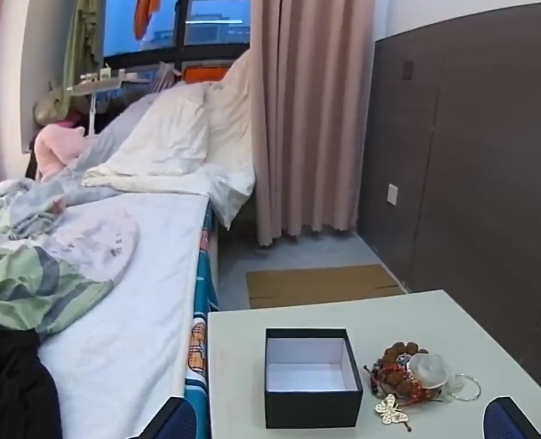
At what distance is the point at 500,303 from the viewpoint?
0.877 m

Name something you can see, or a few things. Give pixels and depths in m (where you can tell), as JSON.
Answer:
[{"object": "open black box", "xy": [311, 378], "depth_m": 0.419}, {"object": "bed", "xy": [114, 312], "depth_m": 0.571}, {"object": "thin silver hoop", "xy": [466, 388]}, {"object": "gold butterfly brooch", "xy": [391, 411], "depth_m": 0.353}, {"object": "brown bead bracelet", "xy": [396, 363]}]

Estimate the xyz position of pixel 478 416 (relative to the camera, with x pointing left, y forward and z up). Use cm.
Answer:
(-24.8, 32.7, -23.2)

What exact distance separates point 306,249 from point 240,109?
87.2cm

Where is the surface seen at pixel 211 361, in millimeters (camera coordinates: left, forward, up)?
(86, 457, -190)

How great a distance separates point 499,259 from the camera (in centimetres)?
90.1

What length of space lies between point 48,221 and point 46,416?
852 millimetres

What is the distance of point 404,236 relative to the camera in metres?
1.538

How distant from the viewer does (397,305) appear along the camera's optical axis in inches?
22.89

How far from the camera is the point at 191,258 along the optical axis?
0.785m

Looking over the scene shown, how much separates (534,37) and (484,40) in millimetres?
237

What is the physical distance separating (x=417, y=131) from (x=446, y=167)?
10.80 inches

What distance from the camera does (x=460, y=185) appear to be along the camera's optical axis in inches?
43.74

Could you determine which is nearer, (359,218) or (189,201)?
(189,201)

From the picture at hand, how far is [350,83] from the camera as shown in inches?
70.34

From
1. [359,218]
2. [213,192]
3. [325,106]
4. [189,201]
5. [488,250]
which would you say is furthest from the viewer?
[359,218]

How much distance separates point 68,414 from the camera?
1.153 ft

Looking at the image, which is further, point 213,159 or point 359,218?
point 359,218
